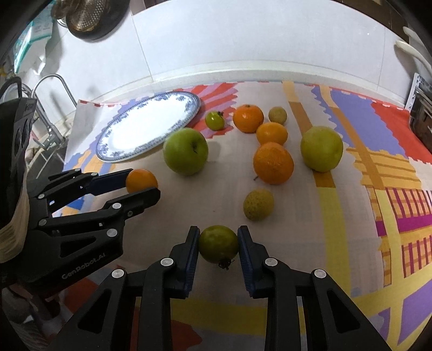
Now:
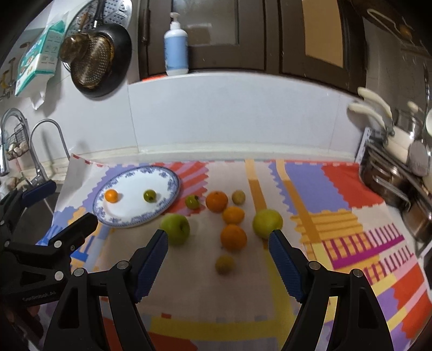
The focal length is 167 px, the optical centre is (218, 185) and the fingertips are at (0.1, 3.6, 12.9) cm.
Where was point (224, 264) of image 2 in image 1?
[257, 205]
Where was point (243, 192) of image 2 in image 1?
[283, 109]
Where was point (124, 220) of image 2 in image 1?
[127, 151]
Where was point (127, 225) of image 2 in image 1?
[128, 155]
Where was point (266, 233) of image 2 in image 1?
[322, 160]
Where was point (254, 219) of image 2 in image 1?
[301, 143]
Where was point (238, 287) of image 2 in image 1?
[278, 243]
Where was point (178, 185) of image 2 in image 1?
[198, 105]
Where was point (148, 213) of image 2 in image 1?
[156, 138]
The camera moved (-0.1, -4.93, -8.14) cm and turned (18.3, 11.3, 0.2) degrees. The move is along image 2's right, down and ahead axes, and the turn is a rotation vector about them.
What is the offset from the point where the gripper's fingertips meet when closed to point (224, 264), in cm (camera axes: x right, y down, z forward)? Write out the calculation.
Same point in image 1: (257, 205)
Lens distortion: small
Without the rotation = (257, 205) rotated by (-18.3, -11.3, -0.2) degrees = (225, 262)
Shift in y = 262 - 264 = -2 px, too small to triangulate
Depth by eye ≈ 20.3 cm
Right of the camera ≈ 0.8 cm
Down from the camera ≈ 10.4 cm
From the fingertips = (right, down, depth) - fingertips = (0.8, 10.4, 20.3) - (0.1, 3.6, 12.9) = (0.7, 6.8, 7.4) cm
Between the fingers? no
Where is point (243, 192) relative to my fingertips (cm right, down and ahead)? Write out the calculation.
Same point in image 1: (283, 109)
Lens distortion: too large to triangulate
Depth by eye ≈ 32.7 cm
Right of the camera = (x - centre x) × depth / focal length = (243 - 218) × 32.7 / 167 = 4.9 cm
Down from the camera = (y - centre y) × depth / focal length = (192 - 185) × 32.7 / 167 = 1.4 cm
From the fingertips = (right, down, depth) - fingertips = (4.9, 1.4, 32.7) - (0.1, 3.6, 12.9) = (4.8, -2.2, 19.8) cm
Between the fingers? no
